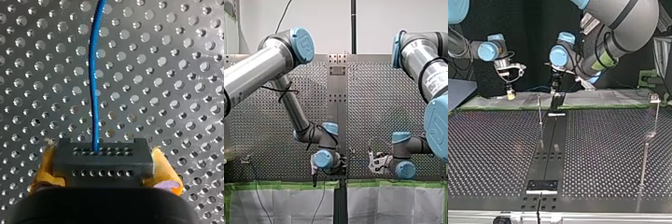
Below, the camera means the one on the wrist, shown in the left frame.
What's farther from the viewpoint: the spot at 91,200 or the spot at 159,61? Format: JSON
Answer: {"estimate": "spot at 159,61"}
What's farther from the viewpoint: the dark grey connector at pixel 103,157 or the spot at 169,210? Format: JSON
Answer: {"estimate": "dark grey connector at pixel 103,157"}
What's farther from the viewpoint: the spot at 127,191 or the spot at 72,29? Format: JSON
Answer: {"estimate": "spot at 72,29"}
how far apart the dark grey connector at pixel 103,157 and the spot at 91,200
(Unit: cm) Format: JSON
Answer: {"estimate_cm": 3.8}
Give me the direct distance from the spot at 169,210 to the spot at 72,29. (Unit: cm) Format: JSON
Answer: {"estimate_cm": 22.4}
